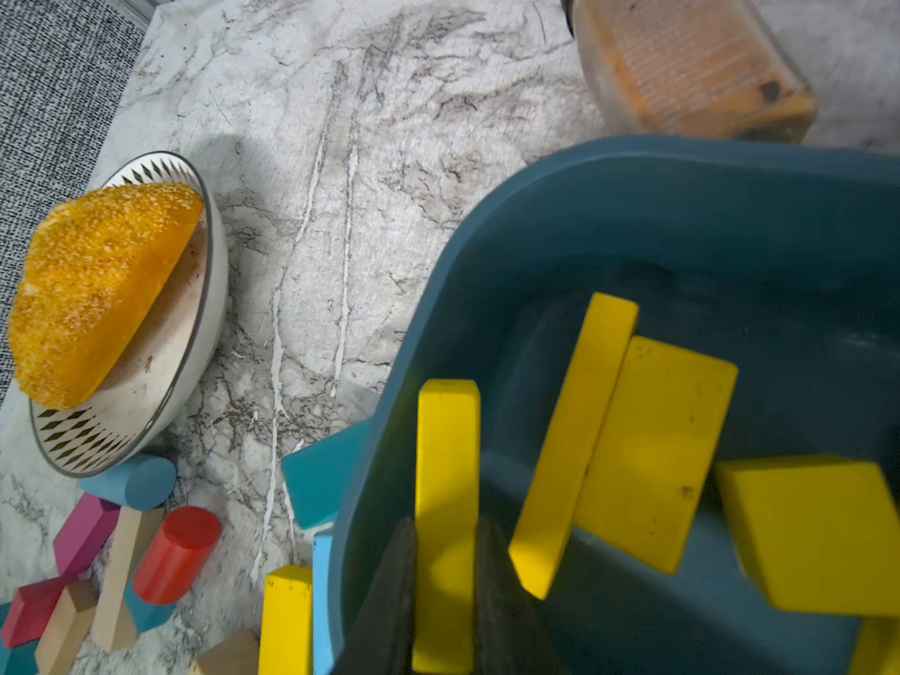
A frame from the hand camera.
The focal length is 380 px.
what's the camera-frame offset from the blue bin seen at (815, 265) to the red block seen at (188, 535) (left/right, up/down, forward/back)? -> left by 24.2 centimeters / down by 12.2 centimeters / forward by 10.5 centimeters
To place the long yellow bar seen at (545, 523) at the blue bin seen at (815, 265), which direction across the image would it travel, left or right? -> right
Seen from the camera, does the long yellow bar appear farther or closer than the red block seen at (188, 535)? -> closer
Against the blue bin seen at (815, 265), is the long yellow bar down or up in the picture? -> down
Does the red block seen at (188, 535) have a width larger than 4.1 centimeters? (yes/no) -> no
